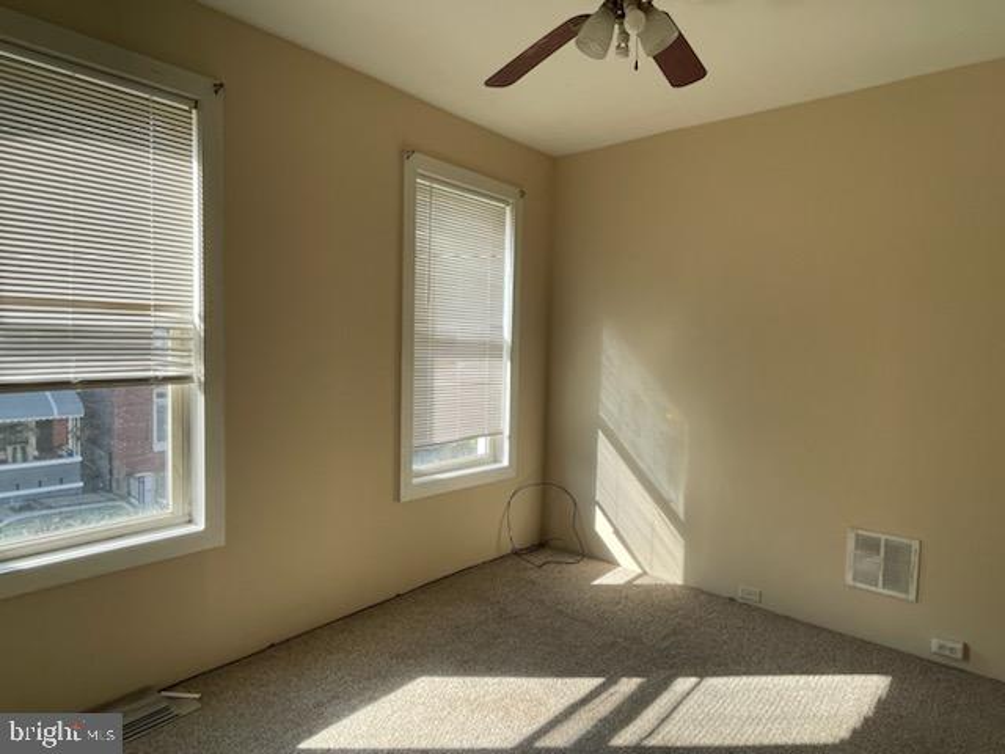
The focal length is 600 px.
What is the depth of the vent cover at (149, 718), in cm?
220.5
